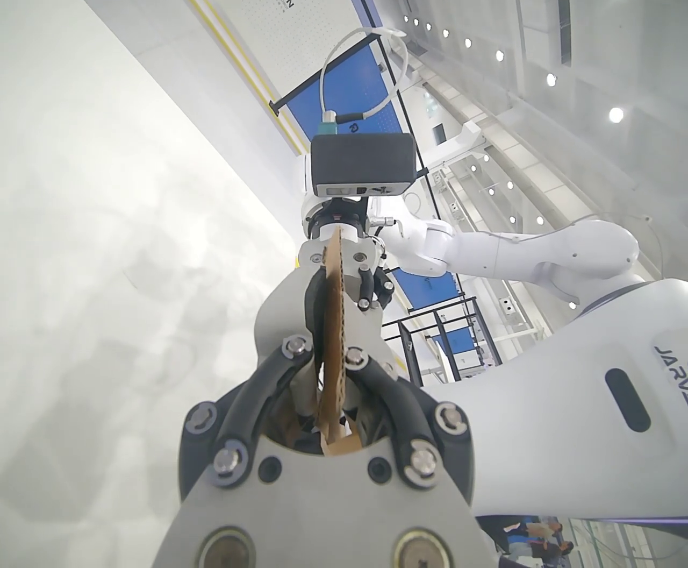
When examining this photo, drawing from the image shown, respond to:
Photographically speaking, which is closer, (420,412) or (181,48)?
(420,412)

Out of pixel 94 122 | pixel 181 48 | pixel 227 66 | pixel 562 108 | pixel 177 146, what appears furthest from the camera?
pixel 562 108

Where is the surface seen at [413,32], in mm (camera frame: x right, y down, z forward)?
(1604, -4884, 4575)

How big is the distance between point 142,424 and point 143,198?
0.268 metres

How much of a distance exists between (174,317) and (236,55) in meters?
2.931

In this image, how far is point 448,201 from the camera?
5.506 metres

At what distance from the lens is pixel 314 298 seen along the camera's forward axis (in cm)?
11.1

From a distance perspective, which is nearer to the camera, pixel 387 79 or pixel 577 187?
pixel 387 79

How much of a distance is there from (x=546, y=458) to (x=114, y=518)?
1.545 feet

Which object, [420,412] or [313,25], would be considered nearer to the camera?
[420,412]

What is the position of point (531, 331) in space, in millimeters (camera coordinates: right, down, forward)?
(3394, 715, 4180)

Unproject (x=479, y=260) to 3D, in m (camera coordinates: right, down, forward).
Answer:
(0.288, -0.054, 0.484)

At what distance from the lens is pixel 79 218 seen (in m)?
0.247

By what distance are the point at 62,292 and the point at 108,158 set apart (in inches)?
7.11

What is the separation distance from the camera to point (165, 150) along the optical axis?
1.253 ft

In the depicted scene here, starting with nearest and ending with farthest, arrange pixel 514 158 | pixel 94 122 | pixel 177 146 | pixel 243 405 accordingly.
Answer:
pixel 243 405
pixel 94 122
pixel 177 146
pixel 514 158

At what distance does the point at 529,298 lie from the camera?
4.675 meters

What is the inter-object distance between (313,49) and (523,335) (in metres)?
5.063

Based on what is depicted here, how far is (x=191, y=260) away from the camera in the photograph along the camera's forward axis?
36.3 cm

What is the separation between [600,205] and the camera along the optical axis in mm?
3589

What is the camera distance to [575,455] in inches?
10.99

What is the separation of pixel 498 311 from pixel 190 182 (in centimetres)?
577.9

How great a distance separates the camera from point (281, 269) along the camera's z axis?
23.02 inches
